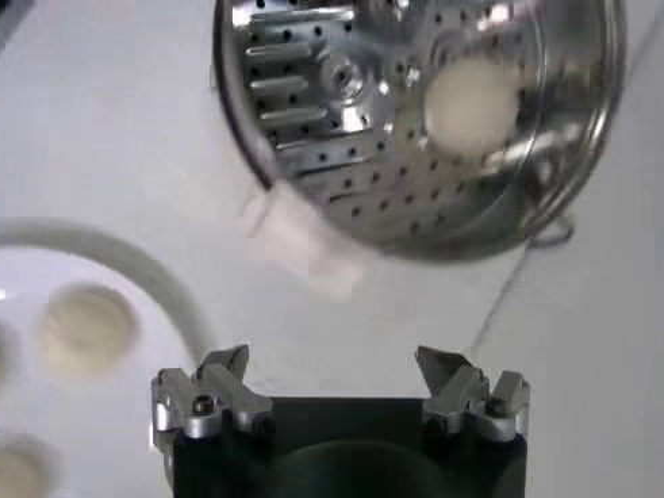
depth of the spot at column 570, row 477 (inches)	21.5
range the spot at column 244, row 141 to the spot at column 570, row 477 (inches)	21.7
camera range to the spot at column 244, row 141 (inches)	13.0
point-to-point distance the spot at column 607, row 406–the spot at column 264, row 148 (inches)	21.0
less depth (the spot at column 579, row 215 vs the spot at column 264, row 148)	spot at column 264, row 148
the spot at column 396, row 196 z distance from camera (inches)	14.3
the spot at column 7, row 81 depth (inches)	15.4
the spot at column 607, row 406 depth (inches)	22.0
